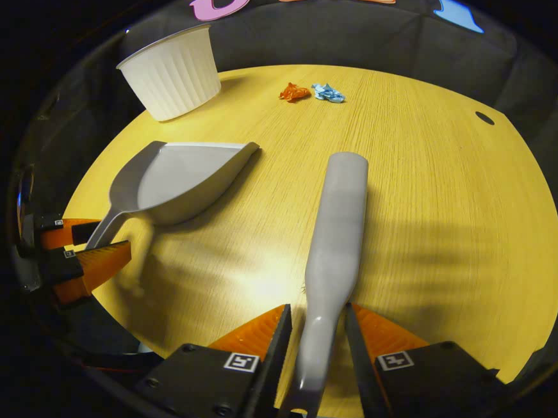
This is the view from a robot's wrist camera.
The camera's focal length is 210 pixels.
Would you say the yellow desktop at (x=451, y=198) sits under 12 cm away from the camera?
No.
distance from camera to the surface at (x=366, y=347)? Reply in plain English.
From where the picture was taken, the surface at (x=366, y=347) is about 7.7 cm away.
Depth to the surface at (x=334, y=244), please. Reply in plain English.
The z-distance from the camera to the surface at (x=334, y=244) is 12.8 cm.
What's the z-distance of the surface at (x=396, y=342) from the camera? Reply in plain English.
In this image, the depth of the surface at (x=396, y=342) is roughly 7.3 cm.
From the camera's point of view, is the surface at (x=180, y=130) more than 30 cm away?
Yes.
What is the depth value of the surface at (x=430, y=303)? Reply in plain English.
In this image, the depth of the surface at (x=430, y=303) is roughly 13.6 cm.
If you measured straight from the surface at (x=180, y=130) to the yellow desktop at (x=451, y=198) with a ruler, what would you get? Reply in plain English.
distance from the surface at (x=180, y=130) to the yellow desktop at (x=451, y=198) is roughly 49.9 cm
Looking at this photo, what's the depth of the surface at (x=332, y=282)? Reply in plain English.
The estimated depth of the surface at (x=332, y=282) from the camera is 11.7 cm.
